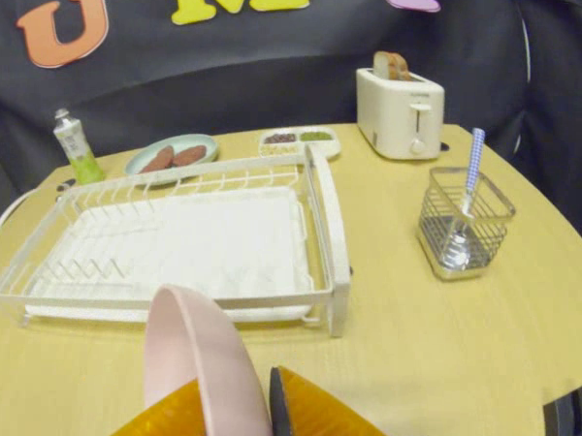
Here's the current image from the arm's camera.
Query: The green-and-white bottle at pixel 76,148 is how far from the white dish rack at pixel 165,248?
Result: 0.379 m
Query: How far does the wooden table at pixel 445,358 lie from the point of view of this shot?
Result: 0.237 m
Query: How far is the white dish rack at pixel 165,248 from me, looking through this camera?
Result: 0.375 m
